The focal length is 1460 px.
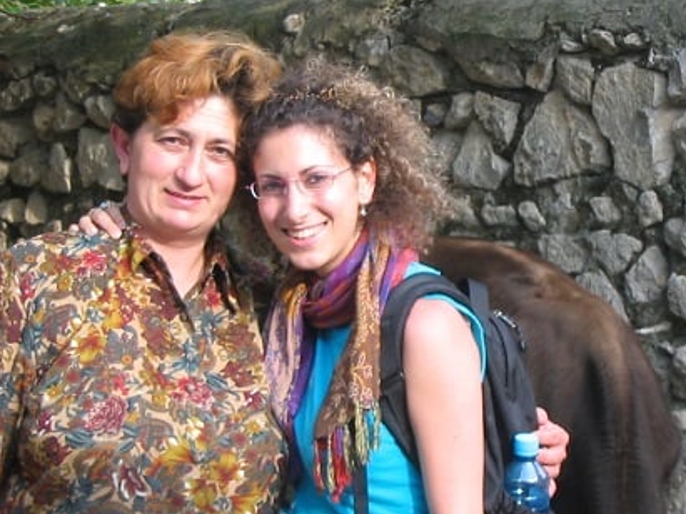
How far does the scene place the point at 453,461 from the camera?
7.23ft

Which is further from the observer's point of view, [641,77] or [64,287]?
[641,77]

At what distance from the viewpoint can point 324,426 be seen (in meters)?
2.28

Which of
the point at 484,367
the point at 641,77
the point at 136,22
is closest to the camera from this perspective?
the point at 484,367

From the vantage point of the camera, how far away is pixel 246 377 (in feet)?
8.10

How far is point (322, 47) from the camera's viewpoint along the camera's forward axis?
558cm

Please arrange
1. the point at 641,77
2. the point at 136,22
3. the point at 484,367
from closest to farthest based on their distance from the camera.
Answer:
the point at 484,367 < the point at 641,77 < the point at 136,22

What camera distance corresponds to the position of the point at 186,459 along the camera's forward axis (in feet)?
7.75

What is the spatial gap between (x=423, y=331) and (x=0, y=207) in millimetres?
5381

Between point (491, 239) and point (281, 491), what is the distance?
2.69m

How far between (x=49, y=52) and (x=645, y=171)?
11.1 feet

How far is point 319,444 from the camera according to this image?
90.4 inches

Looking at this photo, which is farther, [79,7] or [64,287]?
[79,7]

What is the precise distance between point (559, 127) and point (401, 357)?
269 centimetres

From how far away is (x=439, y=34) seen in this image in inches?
201

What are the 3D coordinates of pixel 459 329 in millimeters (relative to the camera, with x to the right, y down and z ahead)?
(180, 112, 2251)

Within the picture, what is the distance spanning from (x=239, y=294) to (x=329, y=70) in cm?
43

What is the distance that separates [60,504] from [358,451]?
495 mm

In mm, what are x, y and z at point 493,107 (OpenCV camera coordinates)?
(515, -512, 5008)

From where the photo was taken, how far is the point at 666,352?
4.52 metres

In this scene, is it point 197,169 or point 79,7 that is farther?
point 79,7

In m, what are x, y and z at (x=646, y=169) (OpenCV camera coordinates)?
(0.95, -0.27, 4.55)

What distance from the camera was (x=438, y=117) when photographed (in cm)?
521
